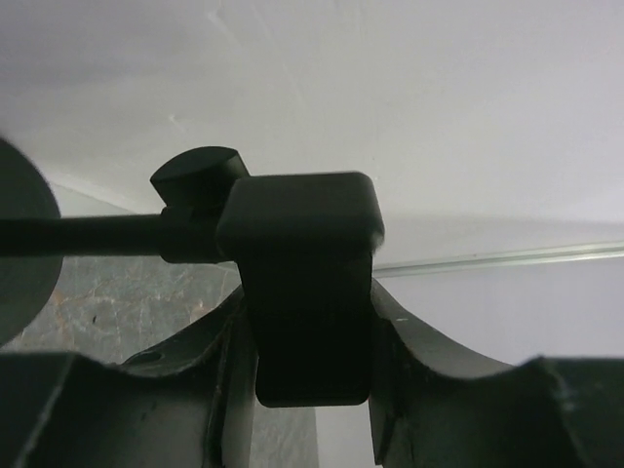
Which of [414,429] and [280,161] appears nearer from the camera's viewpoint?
[414,429]

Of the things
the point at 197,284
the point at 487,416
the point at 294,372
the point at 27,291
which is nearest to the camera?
the point at 487,416

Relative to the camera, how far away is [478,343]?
2.678ft

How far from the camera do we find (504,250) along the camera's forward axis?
0.79 meters

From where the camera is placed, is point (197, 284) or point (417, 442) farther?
point (197, 284)

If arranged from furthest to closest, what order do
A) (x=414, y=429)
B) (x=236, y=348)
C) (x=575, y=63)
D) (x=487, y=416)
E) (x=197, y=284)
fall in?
(x=197, y=284) > (x=575, y=63) > (x=236, y=348) > (x=414, y=429) > (x=487, y=416)

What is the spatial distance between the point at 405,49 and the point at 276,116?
0.07 m

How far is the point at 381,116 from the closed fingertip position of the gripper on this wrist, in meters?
0.10

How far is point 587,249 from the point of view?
0.79m

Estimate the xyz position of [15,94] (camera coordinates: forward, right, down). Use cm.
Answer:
(15.3, -12.3, -5.7)

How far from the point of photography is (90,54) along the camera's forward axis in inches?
5.34

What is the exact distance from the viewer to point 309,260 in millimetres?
97

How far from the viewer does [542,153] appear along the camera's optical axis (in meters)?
0.28

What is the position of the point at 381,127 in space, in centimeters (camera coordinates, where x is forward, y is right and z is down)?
(21.6, 3.6, -6.1)

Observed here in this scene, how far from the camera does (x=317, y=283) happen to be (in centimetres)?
10.2

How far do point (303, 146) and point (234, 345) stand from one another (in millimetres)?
163

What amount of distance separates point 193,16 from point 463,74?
0.12m

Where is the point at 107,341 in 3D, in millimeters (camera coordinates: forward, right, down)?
(259, -144, 73)

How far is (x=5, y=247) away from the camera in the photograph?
150 millimetres

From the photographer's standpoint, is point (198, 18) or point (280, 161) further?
point (280, 161)

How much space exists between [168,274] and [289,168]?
158mm

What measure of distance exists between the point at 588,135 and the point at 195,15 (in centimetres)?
25.8

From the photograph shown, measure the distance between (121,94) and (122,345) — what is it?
0.614 feet

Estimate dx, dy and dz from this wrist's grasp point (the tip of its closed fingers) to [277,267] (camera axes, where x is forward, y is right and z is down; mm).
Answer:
(-51, -9, -10)

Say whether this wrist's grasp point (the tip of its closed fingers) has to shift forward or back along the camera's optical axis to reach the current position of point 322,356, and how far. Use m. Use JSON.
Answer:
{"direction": "back", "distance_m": 0.034}

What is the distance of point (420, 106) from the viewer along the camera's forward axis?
19.8cm

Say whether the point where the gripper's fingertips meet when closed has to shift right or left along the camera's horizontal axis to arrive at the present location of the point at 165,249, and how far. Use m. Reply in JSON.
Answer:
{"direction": "left", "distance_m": 0.052}
